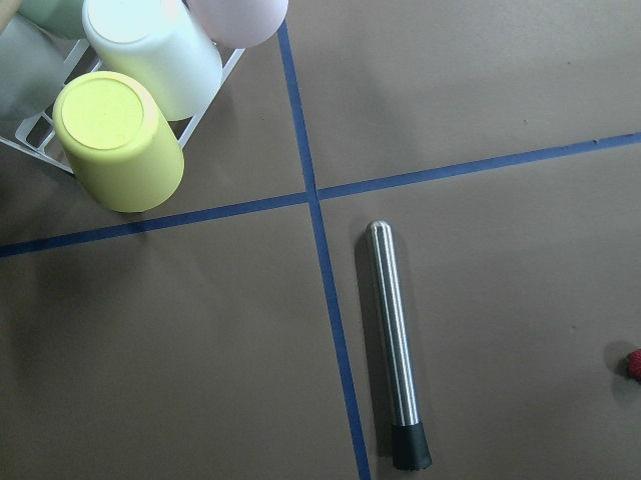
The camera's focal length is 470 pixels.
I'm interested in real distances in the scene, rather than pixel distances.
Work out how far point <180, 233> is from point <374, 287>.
18cm
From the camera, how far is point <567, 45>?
43cm
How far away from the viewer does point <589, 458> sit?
40cm
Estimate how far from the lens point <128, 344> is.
41cm
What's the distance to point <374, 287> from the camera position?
41cm
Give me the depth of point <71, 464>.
39cm
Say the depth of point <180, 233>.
41cm
